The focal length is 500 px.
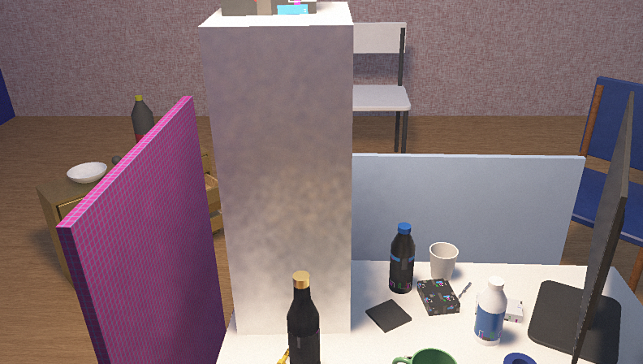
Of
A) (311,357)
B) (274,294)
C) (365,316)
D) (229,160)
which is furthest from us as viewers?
(365,316)

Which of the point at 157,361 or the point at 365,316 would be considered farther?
the point at 365,316

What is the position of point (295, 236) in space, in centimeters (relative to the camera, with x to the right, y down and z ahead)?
(-5.0, 10.2, 95.1)

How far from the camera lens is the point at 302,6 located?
85.3 centimetres

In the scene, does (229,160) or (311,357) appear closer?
(229,160)

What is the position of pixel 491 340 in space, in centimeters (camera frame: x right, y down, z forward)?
(34.7, 32.2, 101.7)

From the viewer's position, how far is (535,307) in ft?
3.64

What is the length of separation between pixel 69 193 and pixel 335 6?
153.7 centimetres

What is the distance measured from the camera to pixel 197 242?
1.18 m

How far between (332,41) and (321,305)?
0.54 m

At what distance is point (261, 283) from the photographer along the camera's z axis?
1004 mm

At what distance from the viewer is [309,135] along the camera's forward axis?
85.4cm

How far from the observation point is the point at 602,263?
0.73m

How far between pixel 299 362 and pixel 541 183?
0.94m

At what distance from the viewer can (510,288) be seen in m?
1.19

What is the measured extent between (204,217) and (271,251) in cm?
32.4

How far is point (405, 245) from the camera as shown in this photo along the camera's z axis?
1.12 m

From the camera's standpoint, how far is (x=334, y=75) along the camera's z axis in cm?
80.5

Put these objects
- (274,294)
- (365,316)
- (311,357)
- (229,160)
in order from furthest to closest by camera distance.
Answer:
1. (365,316)
2. (274,294)
3. (311,357)
4. (229,160)

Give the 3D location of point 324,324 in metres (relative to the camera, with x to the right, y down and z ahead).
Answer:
(0.006, 0.300, 1.055)

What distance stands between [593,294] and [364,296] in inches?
20.75

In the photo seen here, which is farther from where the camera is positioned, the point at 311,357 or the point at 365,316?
the point at 365,316

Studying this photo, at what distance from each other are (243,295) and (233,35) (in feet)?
1.70
